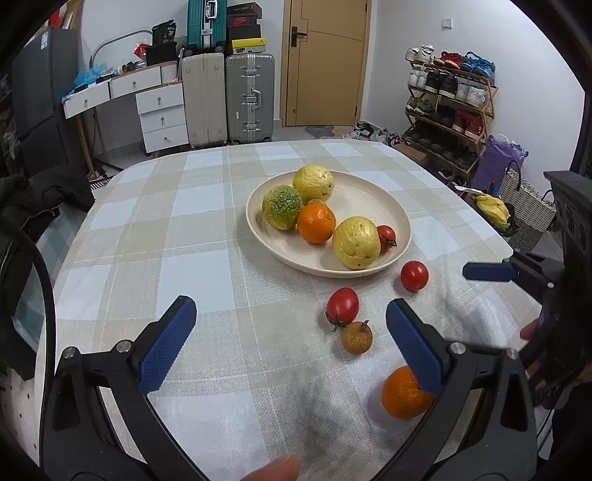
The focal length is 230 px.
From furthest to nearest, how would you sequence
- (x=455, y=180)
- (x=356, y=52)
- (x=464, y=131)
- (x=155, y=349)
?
1. (x=356, y=52)
2. (x=455, y=180)
3. (x=464, y=131)
4. (x=155, y=349)

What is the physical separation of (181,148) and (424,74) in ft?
6.050

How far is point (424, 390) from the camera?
0.198ft

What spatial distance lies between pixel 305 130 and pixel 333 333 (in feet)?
7.068

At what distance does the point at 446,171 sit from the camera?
128.8 centimetres

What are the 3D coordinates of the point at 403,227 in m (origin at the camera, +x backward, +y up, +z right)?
(-0.254, 0.005, 0.139)

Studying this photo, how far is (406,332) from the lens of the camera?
0.084m

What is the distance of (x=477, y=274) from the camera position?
162mm

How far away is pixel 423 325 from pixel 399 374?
0.237 ft

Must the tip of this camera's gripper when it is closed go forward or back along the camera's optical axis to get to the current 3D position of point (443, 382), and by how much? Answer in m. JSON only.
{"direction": "back", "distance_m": 0.079}

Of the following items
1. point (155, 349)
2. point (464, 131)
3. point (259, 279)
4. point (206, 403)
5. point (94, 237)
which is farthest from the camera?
point (464, 131)

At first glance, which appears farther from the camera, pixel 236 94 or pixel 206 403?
pixel 236 94

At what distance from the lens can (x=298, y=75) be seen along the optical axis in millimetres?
1774

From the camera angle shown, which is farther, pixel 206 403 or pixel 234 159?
pixel 234 159

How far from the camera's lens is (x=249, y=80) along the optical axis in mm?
1291

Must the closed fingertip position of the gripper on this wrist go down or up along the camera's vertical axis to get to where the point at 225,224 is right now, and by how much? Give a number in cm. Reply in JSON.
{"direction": "up", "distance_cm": 4.4}

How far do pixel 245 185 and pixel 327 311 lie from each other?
0.780ft

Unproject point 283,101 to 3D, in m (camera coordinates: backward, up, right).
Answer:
(-1.921, 1.236, -0.062)

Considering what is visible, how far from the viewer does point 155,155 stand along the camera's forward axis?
1479mm

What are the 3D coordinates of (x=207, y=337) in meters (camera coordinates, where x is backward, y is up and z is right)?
(-0.162, -0.087, -0.067)

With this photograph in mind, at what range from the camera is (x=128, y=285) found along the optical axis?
0.189 metres

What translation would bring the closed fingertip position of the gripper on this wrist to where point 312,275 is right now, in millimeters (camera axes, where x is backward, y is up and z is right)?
(-89, -8, 23)

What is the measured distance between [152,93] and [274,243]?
156.2cm

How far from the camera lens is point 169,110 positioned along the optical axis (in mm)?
1253

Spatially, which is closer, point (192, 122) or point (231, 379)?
point (231, 379)

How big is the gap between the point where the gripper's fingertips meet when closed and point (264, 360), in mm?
70

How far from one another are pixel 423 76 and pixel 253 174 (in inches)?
60.49
